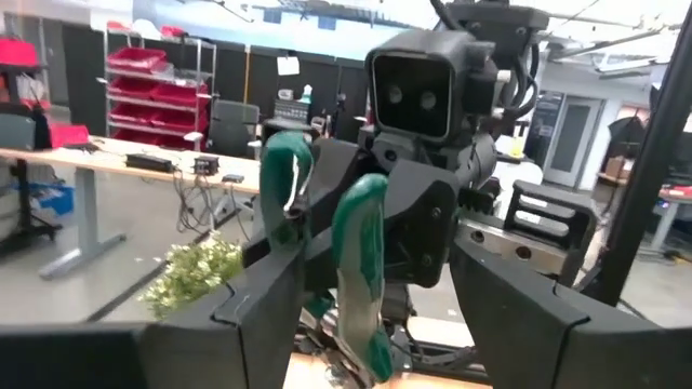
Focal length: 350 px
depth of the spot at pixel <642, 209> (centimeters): 54.3
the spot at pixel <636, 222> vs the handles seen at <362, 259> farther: spot at pixel <636, 222>
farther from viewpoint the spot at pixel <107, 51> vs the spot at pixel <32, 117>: spot at pixel <107, 51>
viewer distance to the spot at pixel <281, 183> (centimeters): 9.5
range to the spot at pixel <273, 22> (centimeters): 483.0
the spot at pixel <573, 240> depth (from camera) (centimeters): 14.5
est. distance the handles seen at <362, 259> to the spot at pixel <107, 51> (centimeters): 582.2
